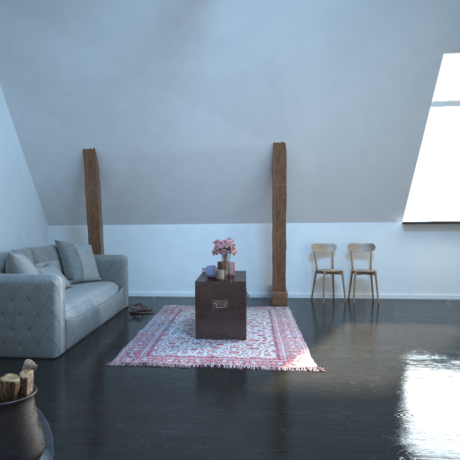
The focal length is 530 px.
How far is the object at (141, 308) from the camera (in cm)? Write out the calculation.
Endpoints: (129, 309), (152, 309)
Physical size ≈ 25.7 cm
Size in pixels = 152 − 129 = 23 px
Depth = focal length × physical size ÷ size in pixels = 530 × 25.7 ÷ 23 = 592.2 cm
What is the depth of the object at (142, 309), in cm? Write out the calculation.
Endpoints: (128, 309), (152, 309)
Physical size ≈ 25.1 cm
Size in pixels = 152 − 128 = 24 px
Depth = focal length × physical size ÷ size in pixels = 530 × 25.1 ÷ 24 = 554.3 cm
